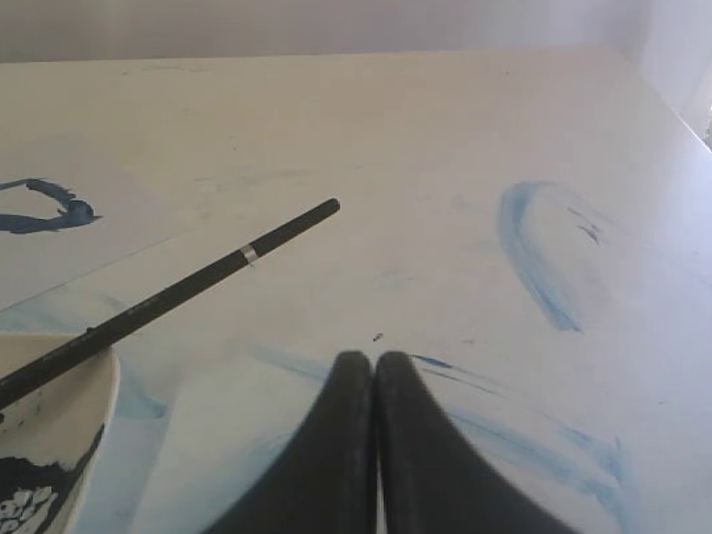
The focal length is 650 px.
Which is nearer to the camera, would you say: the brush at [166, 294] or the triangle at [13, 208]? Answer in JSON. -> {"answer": "brush"}
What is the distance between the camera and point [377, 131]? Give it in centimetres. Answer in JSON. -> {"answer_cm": 55.0}
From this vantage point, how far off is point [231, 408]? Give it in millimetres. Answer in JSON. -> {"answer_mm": 319}
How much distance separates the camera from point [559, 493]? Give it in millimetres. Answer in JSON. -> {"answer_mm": 281}
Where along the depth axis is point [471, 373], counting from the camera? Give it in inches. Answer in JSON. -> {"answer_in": 13.1}
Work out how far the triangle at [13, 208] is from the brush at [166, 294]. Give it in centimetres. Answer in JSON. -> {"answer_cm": 20.3}
